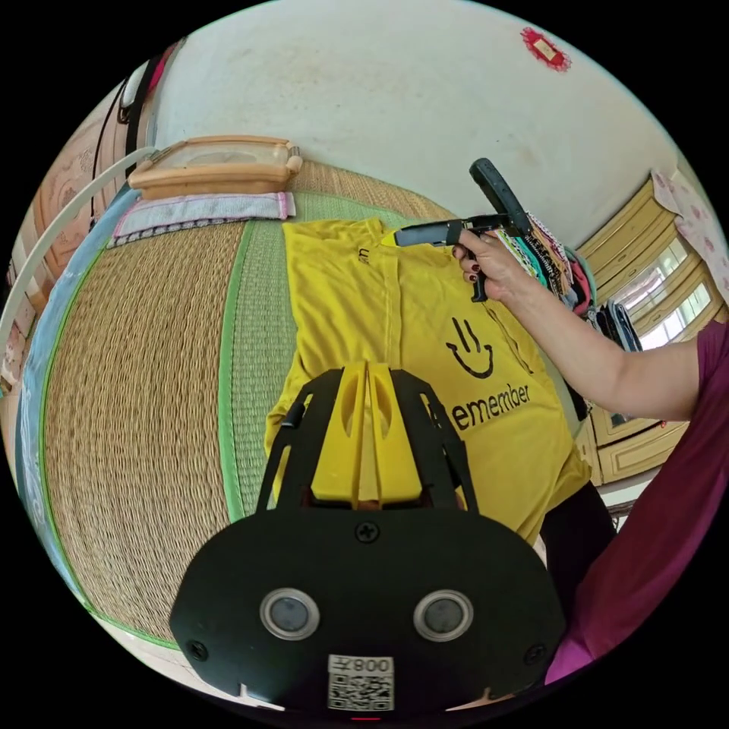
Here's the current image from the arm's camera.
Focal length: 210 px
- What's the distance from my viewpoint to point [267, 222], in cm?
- 38 centimetres.
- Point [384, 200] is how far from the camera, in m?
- 0.66 metres.
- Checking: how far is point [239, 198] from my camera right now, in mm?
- 334 millimetres.
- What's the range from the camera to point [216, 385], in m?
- 0.23 metres.
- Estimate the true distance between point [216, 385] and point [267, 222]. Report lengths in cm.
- 38 centimetres.
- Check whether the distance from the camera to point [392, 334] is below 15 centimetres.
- No.
